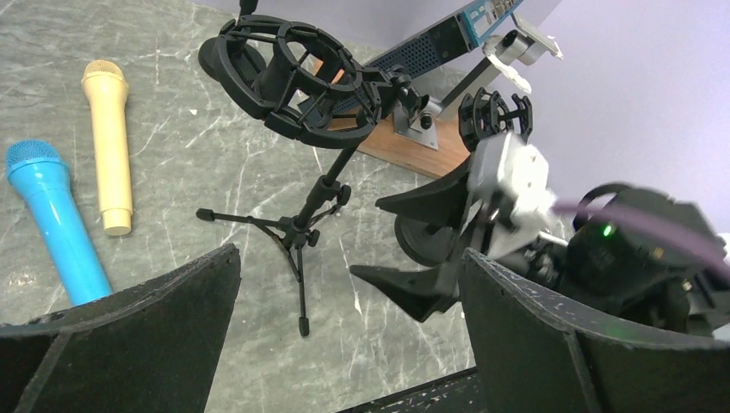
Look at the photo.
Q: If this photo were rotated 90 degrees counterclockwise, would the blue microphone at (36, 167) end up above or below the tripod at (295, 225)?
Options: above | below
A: below
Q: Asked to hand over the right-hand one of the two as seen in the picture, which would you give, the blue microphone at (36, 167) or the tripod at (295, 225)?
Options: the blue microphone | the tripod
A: the tripod
